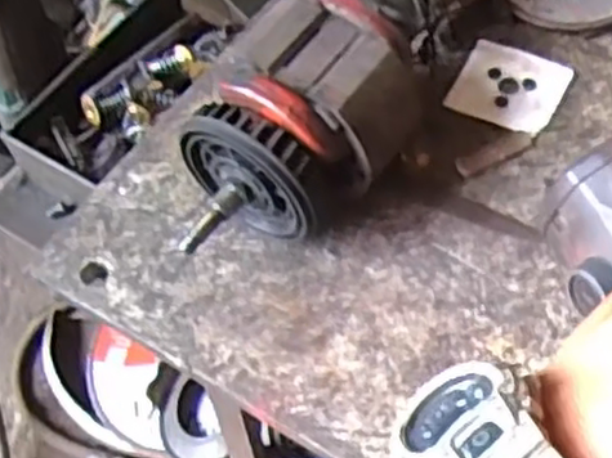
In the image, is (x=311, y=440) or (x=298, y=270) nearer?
(x=311, y=440)

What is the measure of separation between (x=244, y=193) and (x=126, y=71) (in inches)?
6.41

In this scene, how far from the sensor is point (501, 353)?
441 mm

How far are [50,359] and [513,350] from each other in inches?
16.60

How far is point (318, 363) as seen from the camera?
0.44 m

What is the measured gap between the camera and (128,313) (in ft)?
1.50

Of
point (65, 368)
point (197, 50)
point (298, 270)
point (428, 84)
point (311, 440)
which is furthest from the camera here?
point (65, 368)

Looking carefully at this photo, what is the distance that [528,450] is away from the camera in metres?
0.26

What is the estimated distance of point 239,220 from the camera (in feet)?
1.57

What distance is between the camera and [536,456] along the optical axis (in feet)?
0.85

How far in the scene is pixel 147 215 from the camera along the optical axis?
0.49m

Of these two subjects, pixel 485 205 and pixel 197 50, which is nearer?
pixel 485 205

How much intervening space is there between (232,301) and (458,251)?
0.12 meters

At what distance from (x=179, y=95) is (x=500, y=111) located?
0.18 metres

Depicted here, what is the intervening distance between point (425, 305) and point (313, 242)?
66 mm

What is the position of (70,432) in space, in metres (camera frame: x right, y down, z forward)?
(-0.179, 0.156, 0.730)

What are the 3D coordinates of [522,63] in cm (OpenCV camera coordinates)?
(12.4, -9.5, 53.0)

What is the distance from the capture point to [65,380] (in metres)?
0.73

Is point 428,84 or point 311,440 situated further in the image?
point 428,84

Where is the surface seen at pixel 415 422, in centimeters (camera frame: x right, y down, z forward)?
(3.4, 6.1, 29.1)

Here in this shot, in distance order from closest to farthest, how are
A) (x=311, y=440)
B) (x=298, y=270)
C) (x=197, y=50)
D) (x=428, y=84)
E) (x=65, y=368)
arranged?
(x=311, y=440) < (x=298, y=270) < (x=428, y=84) < (x=197, y=50) < (x=65, y=368)

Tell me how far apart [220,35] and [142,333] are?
0.759 ft

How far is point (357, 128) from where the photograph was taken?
16.87 inches
